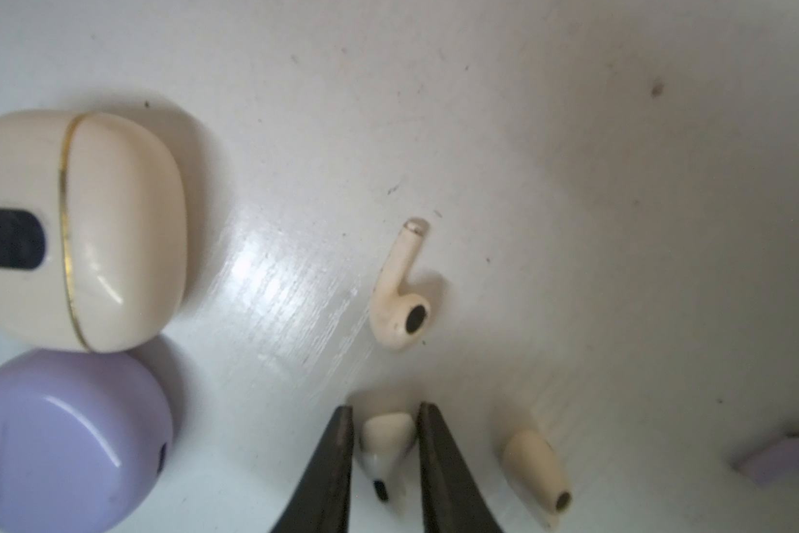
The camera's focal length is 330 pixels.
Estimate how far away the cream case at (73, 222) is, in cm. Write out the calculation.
Actual size ≈ 5.0 cm
Opposite edges: (72, 350), (75, 113)
Size in pixels = √((75 − 72)² + (350 − 113)²) = 237 px
Depth = focal length × actual size / size in pixels = 330 × 5.0 / 237 = 7.0 cm
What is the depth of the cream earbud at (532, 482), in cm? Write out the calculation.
Actual size ≈ 1.5 cm
Opposite edges: (516, 493), (560, 464)
Size in pixels = √((560 − 516)² + (493 − 464)²) = 53 px
Depth = focal length × actual size / size in pixels = 330 × 1.5 / 53 = 9.3 cm
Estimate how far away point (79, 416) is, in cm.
7.9
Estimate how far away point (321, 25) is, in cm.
8.2
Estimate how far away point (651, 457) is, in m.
0.098
